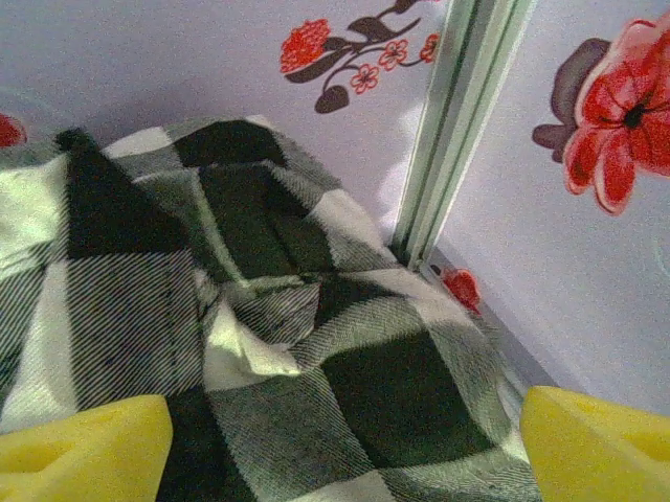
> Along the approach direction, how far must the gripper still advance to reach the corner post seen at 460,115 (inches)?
~9.2in.
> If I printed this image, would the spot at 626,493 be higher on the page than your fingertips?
No.
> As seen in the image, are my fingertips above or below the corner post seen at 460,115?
Below.
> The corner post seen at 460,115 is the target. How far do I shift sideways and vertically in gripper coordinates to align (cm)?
Right by 8.5cm, up by 3.9cm.
